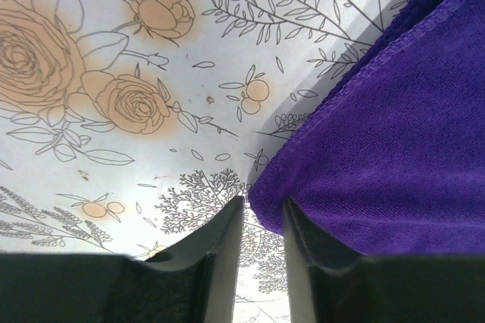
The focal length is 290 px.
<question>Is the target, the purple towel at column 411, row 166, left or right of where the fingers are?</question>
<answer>right</answer>
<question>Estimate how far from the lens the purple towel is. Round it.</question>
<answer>about 15 cm</answer>
